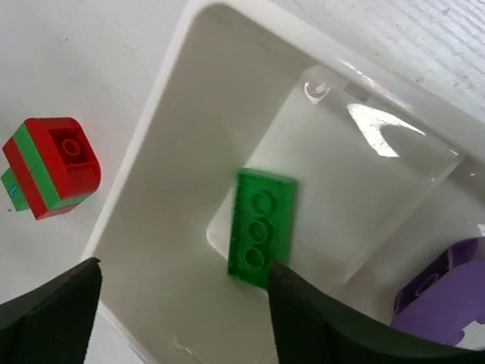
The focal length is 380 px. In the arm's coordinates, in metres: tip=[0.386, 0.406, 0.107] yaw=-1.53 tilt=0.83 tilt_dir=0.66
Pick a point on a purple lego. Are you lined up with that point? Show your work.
Purple lego: at (458, 291)
Going straight down, the gripper lands at: (259, 230)
Gap right in the picture ≈ 0.093 m
Gap up in the picture ≈ -0.007 m
Picture right, in the arm's axes = (cos(yaw), sin(yaw)) = (cos(-1.53), sin(-1.53)) = (0.041, -0.999)
Picture up, in the arm's axes = (-sin(yaw), cos(yaw)) = (0.999, 0.041)
Move = gap right × picture right + gap up × picture up = 0.093 × (0.041, -0.999) + (-0.007) × (0.999, 0.041) = (-0.003, -0.093) m
Target = tip + move = (0.386, 0.406) + (-0.003, -0.093) = (0.383, 0.313) m
Length of the move = √((-0.003)² + (-0.093)²) = 0.093 m
Lined up (within 0.02 m)? 0.093 ≥ 0.02, so no
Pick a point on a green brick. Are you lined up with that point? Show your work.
Green brick: at (264, 203)
Going straight down, the gripper lands at: (259, 230)
Gap right in the picture ≈ 0.003 m
Gap up in the picture ≈ 0.015 m
Picture right, in the arm's axes = (cos(yaw), sin(yaw)) = (cos(-1.53), sin(-1.53)) = (0.041, -0.999)
Picture up, in the arm's axes = (-sin(yaw), cos(yaw)) = (0.999, 0.041)
Move = gap right × picture right + gap up × picture up = 0.003 × (0.041, -0.999) + 0.015 × (0.999, 0.041) = (0.015, -0.002) m
Target = tip + move = (0.386, 0.406) + (0.015, -0.002) = (0.401, 0.404) m
Length of the move = √(0.015² + (-0.002)²) = 0.015 m
Lined up (within 0.02 m)? 0.015 < 0.02, so yes
